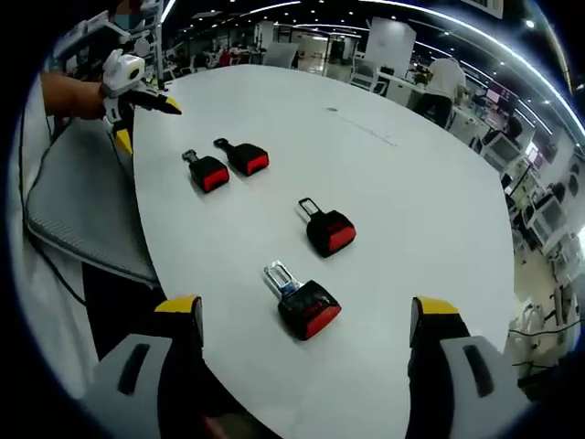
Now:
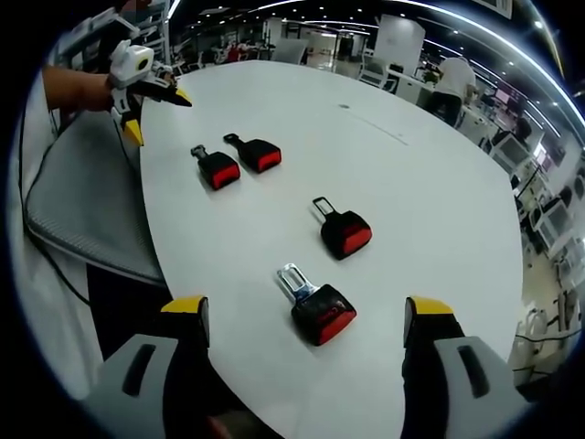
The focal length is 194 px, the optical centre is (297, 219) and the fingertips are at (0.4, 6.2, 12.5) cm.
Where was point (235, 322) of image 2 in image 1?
[226, 320]
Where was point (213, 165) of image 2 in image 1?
[203, 169]
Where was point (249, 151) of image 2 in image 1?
[238, 155]
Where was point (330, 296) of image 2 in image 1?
[315, 292]
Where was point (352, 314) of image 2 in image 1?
[336, 308]
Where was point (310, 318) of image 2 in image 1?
[296, 313]
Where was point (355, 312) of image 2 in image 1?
[339, 307]
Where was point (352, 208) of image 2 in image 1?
[336, 207]
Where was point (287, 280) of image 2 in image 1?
[273, 277]
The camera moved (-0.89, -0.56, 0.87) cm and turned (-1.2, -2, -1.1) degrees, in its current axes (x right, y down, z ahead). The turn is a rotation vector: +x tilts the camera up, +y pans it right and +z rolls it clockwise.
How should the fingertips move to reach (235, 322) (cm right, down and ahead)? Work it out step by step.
In image 1: (226, 320)
Lens distortion: too large to triangulate
Estimated depth: about 17.1 cm
Right of the camera: about -6.3 cm
Down from the camera: about 10.5 cm
From the fingertips = (right, down, depth) - fingertips = (-6.3, 10.5, 17.1) - (0.4, 6.2, 12.5) = (-6.7, 4.3, 4.6) cm
Would the fingertips close on that exact spot? no
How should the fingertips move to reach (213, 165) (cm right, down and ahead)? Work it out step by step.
In image 1: (203, 169)
Lens distortion: too large to triangulate
Estimated depth: about 27.5 cm
Right of the camera: about -13.1 cm
Down from the camera: about -8.3 cm
From the fingertips = (right, down, depth) - fingertips = (-13.1, -8.3, 27.5) - (0.4, 6.2, 12.5) = (-13.5, -14.5, 15.0) cm
Would the fingertips close on that exact spot? no
